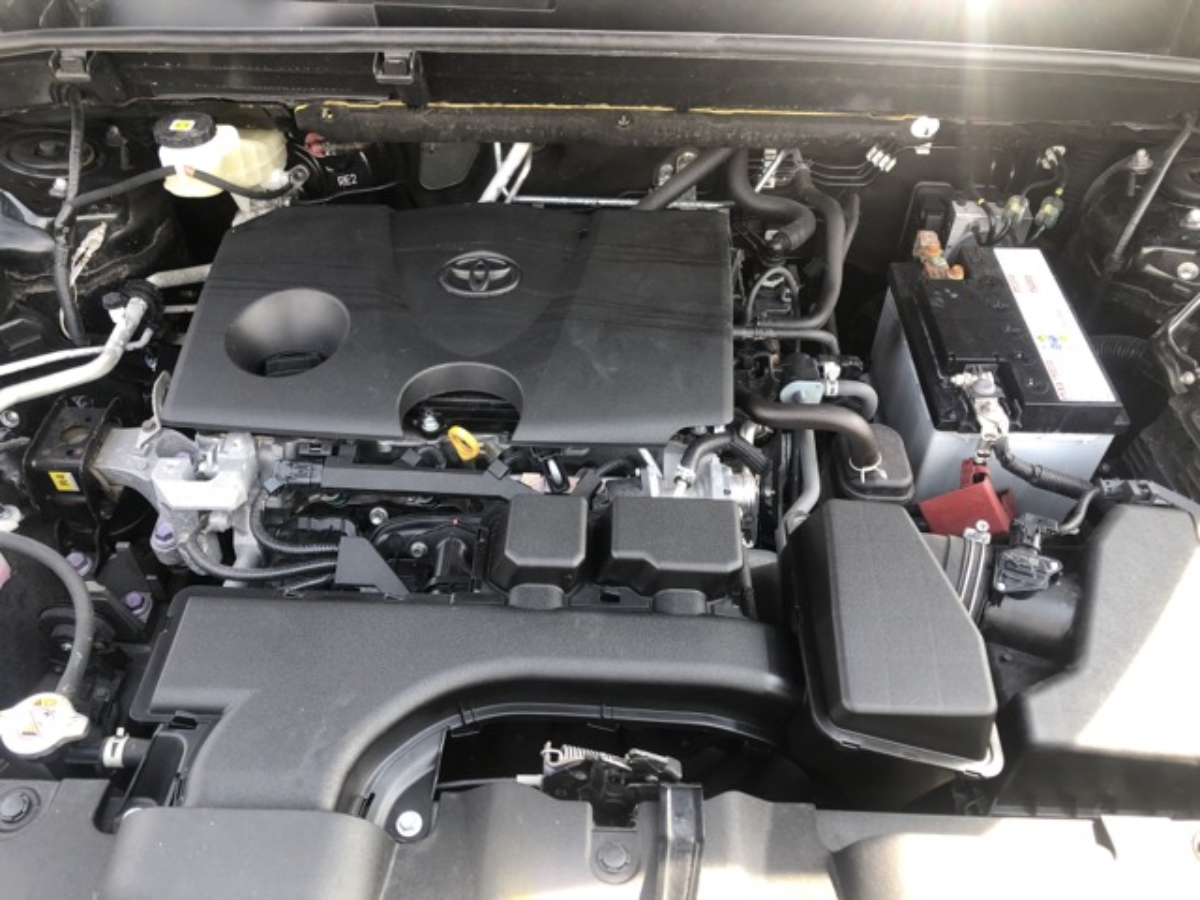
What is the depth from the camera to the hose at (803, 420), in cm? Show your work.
Opposite edges: (735, 390), (880, 458)
Physical size across the line of sight ≈ 15.3 cm
Size in pixels = √((880 − 735)² + (458 − 390)²) = 160 px
Focal length ≈ 970 px
Distance = focal length × physical size ÷ size in pixels = 970 × 15.3 ÷ 160 = 92.8 cm
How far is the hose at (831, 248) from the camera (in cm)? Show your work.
Opposite edges: (806, 167), (809, 329)
Physical size across the line of sight ≈ 17.7 cm
Size in pixels = √((809 − 806)² + (329 − 167)²) = 162 px
Distance = focal length × physical size ÷ size in pixels = 970 × 17.7 ÷ 162 = 106.0 cm
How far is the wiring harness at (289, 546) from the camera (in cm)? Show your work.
Opposite edges: (253, 496), (335, 555)
Physical size across the line of sight ≈ 9.3 cm
Size in pixels = √((335 − 253)² + (555 − 496)²) = 101 px
Distance = focal length × physical size ÷ size in pixels = 970 × 9.3 ÷ 101 = 89.3 cm
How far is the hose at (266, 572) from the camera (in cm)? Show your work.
Opposite edges: (178, 549), (335, 568)
Physical size across the line of sight ≈ 14.5 cm
Size in pixels = √((335 − 178)² + (568 − 549)²) = 158 px
Distance = focal length × physical size ÷ size in pixels = 970 × 14.5 ÷ 158 = 89.0 cm
